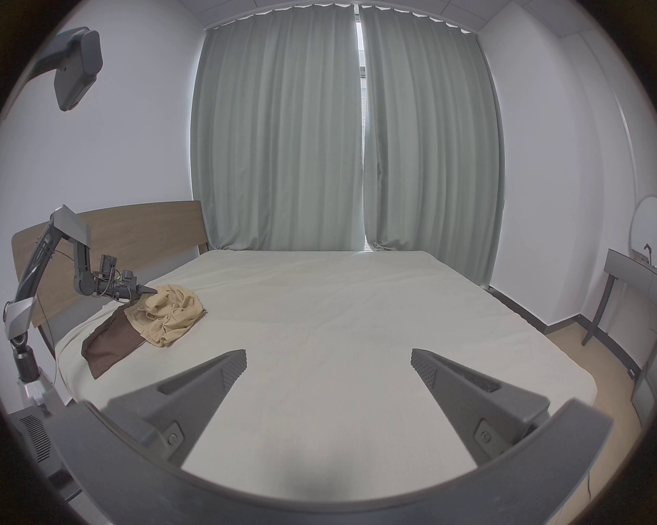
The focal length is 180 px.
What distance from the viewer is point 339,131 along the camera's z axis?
3.817 ft

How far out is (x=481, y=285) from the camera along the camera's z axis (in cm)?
145.3

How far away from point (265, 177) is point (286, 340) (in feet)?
4.332

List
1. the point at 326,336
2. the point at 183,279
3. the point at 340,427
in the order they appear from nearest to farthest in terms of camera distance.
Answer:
the point at 340,427
the point at 326,336
the point at 183,279

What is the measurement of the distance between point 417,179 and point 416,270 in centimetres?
76.0

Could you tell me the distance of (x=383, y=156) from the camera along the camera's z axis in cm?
120.5

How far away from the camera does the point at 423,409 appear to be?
0.263 meters

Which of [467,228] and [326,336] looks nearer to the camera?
[326,336]

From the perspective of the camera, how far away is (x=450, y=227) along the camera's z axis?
132.5 cm

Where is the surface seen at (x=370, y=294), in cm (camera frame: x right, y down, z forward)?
(18.2, 13.2, 74.6)

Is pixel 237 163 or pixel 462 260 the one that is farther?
pixel 462 260

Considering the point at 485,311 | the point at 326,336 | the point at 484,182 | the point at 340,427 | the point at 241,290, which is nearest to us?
the point at 340,427

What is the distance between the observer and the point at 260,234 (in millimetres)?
1464

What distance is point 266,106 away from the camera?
108.6 cm

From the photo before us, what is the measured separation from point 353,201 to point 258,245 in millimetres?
888

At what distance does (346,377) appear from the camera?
362mm

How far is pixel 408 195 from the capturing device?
4.216ft

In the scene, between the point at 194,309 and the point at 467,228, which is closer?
the point at 194,309

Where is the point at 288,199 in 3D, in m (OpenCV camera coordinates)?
(-0.319, -0.516, 1.379)

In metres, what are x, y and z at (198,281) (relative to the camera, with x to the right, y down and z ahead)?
(-0.721, 0.099, 0.849)

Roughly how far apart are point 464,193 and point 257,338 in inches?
69.40

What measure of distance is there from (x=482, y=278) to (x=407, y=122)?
159.6 centimetres

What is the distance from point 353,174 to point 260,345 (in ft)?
4.185
